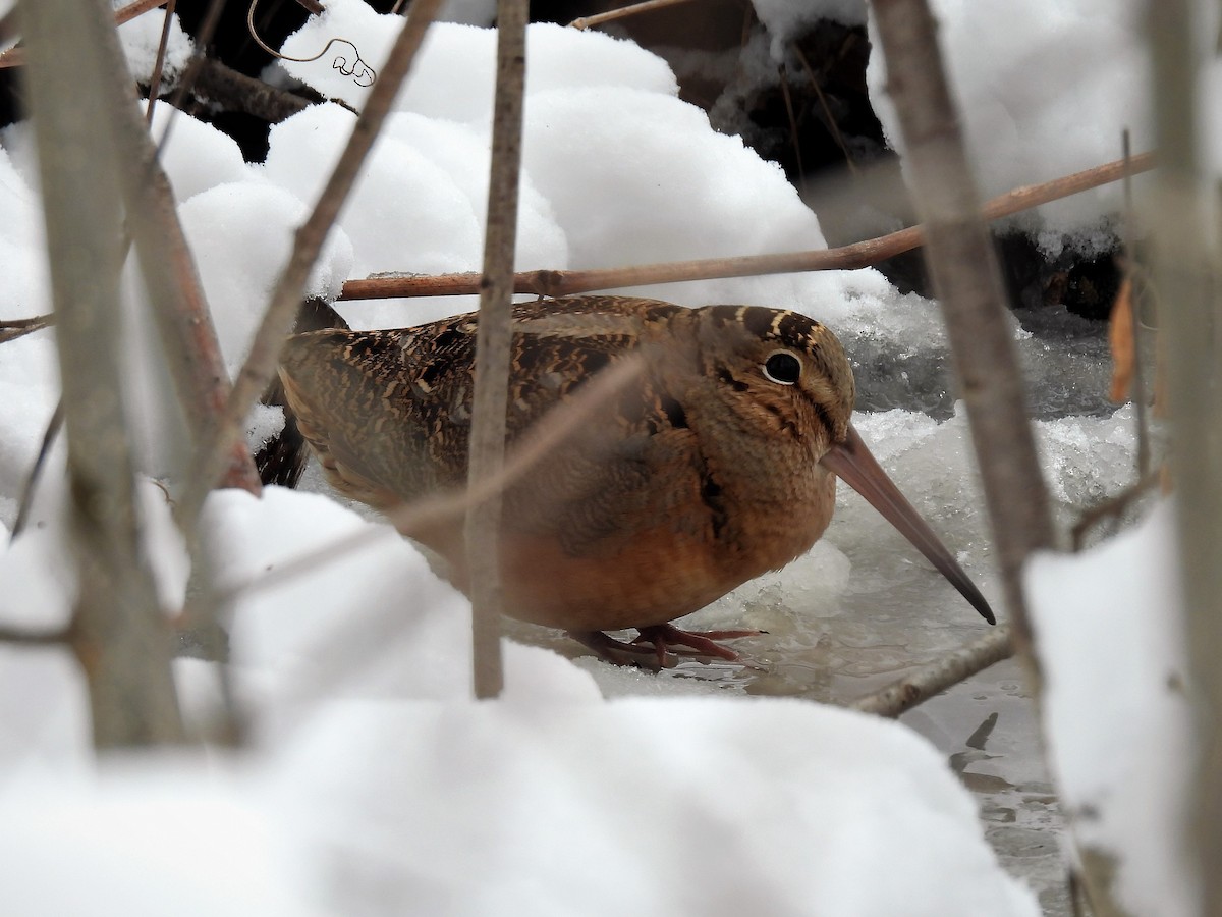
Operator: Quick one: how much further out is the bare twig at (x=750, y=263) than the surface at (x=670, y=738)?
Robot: 6.6 in.
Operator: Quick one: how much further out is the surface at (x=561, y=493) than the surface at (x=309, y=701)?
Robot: 9.8 in.
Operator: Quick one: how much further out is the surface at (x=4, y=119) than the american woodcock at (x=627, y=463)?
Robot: 9.1 in.
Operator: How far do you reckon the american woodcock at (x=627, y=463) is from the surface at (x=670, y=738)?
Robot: 9.7 in.
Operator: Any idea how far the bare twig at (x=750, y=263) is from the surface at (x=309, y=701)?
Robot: 8.7 in.
